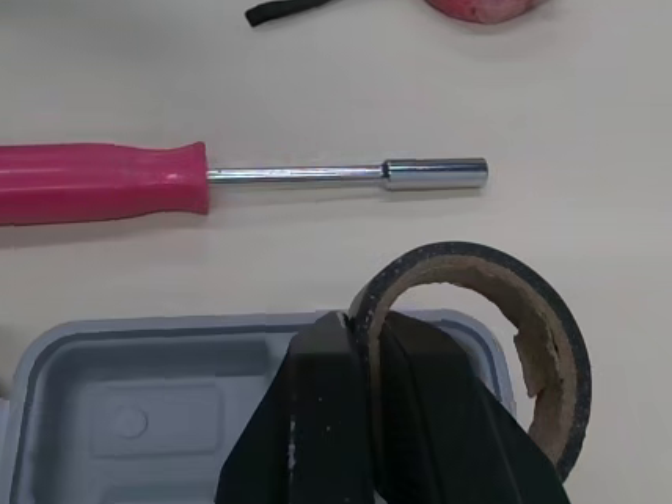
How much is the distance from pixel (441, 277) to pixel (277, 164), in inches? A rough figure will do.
approx. 5 in
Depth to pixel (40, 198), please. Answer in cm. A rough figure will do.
approx. 17 cm
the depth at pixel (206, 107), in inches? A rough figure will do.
approx. 8 in
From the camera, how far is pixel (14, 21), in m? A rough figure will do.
approx. 0.22 m
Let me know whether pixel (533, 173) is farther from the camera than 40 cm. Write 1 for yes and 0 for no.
0
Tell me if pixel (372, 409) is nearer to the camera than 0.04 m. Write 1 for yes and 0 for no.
0
